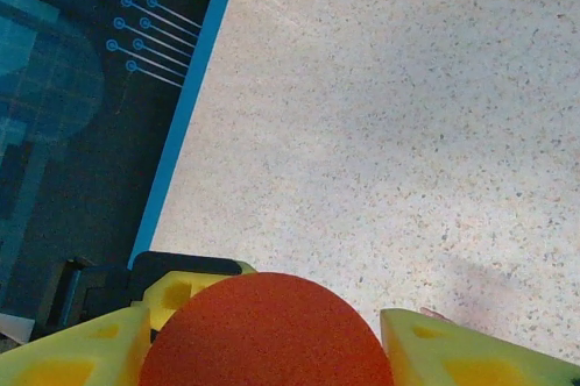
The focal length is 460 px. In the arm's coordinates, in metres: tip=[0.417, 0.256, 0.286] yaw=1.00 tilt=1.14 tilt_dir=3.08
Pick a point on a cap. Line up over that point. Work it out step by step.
Cap: at (263, 363)
Where the gripper would land: (267, 332)
Offset right in the picture: about 0.007 m
Offset up in the picture: about -0.006 m
Picture right, in the arm's axes = (cos(yaw), sin(yaw)) = (cos(1.00), sin(1.00)) = (0.540, 0.841)
Picture up, in the arm's axes = (-sin(yaw), cos(yaw)) = (-0.841, 0.540)
Move = offset right * picture right + offset up * picture up = 0.007 * (0.540, 0.841) + (-0.006) * (-0.841, 0.540) = (0.009, 0.003) m
Target = tip + move = (0.417, 0.256) + (0.009, 0.003) = (0.426, 0.259) m
Length of the move = sqrt(0.009^2 + 0.003^2) = 0.009 m
Already lined up (within 0.02 m)? 0.009 < 0.02, so yes
